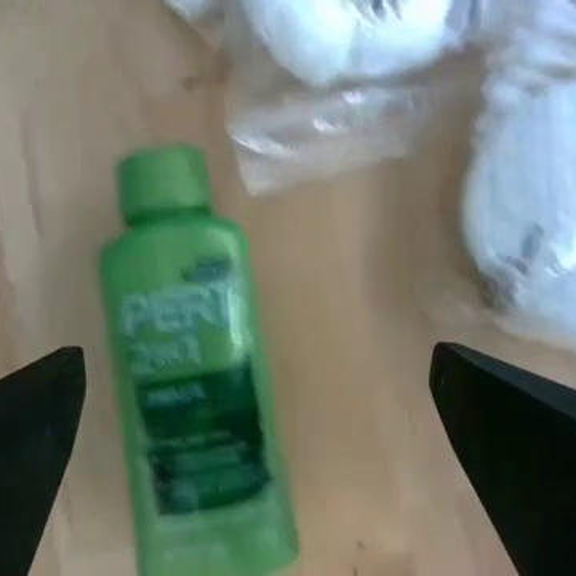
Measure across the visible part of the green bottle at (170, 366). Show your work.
True size: about 3.2 cm
Opposite edges: (115, 374), (262, 354)
Size in the image = sqrt((262 - 115)^2 + (374 - 354)^2) = 148 px
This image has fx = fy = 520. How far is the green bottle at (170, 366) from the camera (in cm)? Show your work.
Distance = focal length * true size / size in the image = 520 * 3.2 / 148 = 11.2 cm
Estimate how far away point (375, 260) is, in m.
0.138
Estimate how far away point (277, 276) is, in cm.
13.9
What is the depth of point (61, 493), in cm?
13.5
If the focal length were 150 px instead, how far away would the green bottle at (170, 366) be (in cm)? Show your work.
Distance = focal length * true size / size in the image = 150 * 3.2 / 148 = 3.2 cm
